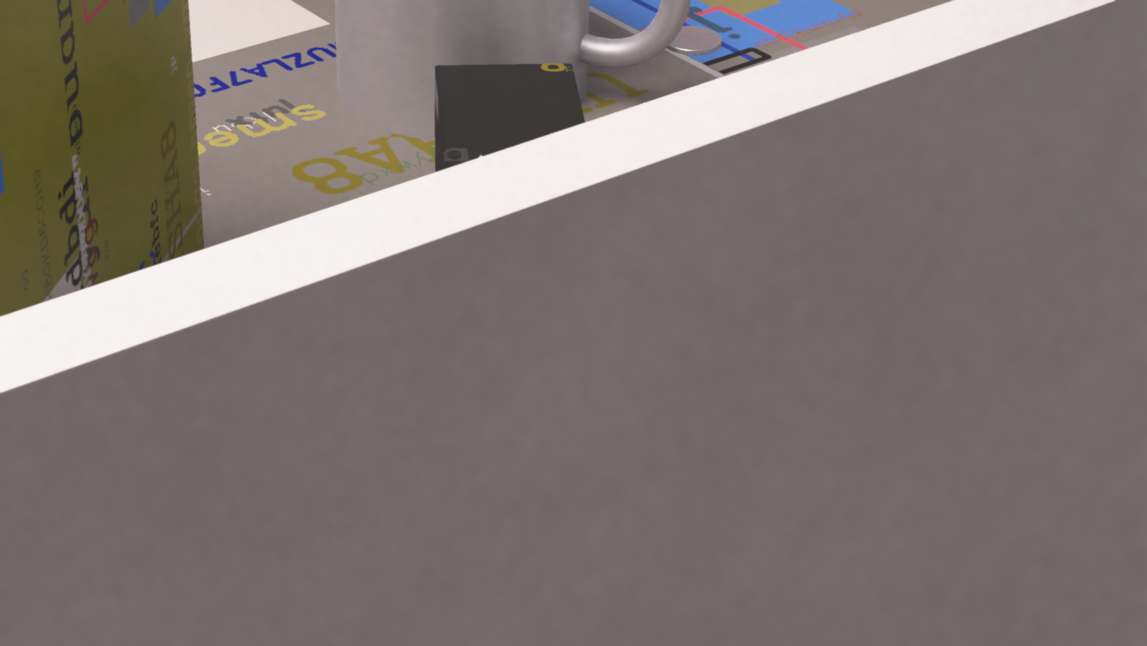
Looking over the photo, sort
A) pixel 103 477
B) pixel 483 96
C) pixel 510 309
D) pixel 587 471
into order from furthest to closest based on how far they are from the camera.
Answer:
pixel 483 96 > pixel 587 471 > pixel 510 309 > pixel 103 477

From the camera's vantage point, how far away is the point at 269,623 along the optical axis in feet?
1.32

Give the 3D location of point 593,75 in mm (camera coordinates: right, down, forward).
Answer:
(7, -89, 822)

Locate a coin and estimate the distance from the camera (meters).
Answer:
[695, 41], 0.845 meters

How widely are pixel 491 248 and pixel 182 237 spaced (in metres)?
0.26

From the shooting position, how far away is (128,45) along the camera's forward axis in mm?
577

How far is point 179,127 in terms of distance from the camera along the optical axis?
0.62 m

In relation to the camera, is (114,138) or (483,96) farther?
(483,96)

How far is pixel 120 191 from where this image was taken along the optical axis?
1.915 ft

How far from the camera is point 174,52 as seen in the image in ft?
2.01

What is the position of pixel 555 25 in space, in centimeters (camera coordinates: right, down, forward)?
(-0.6, -10.0, 76.6)

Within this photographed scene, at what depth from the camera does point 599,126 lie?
1.404 feet

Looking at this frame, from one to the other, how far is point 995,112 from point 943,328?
0.05m

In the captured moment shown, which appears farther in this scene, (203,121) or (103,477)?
(203,121)

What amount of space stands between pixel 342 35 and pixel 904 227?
1.153 feet

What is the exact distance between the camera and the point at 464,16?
0.75 m

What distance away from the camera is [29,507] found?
14.09 inches

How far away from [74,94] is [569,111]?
0.20 metres
